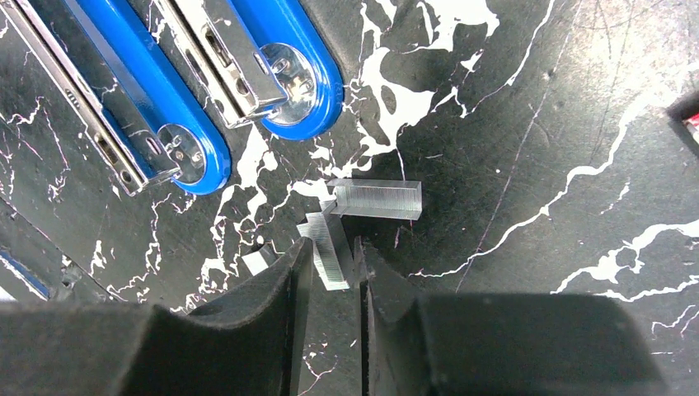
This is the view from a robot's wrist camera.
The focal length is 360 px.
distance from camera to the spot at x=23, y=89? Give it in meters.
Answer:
0.198 m
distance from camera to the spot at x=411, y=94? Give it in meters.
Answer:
0.121 m
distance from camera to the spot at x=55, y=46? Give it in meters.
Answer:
0.133 m
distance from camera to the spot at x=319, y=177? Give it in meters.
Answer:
0.148 m
